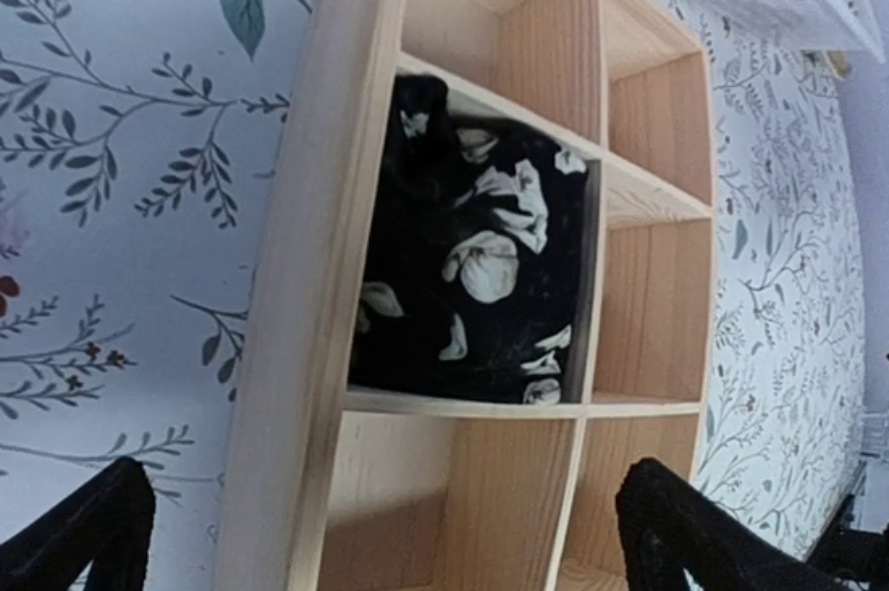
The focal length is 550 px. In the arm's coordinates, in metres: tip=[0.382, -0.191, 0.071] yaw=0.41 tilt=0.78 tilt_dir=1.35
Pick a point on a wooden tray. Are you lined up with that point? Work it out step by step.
Wooden tray: at (374, 501)
Spot straight below the gripper: (271, 428)
Error right in the picture ~ 0.035 m
Error up in the picture ~ -0.028 m
Picture right, in the arm's axes = (cos(yaw), sin(yaw)) = (cos(0.41), sin(0.41)) = (0.917, 0.399)
Picture up, in the arm's axes = (-sin(yaw), cos(yaw)) = (-0.399, 0.917)
Move = error right * picture right + error up * picture up = 0.035 * (0.917, 0.399) + (-0.028) * (-0.399, 0.917) = (0.043, -0.012) m
Target = tip + move = (0.382, -0.191) + (0.043, -0.012) = (0.425, -0.203) m
Length of the move = sqrt(0.043**2 + (-0.012)**2) = 0.045 m
Lined up (within 0.02 m)? 0.045 >= 0.02, so no
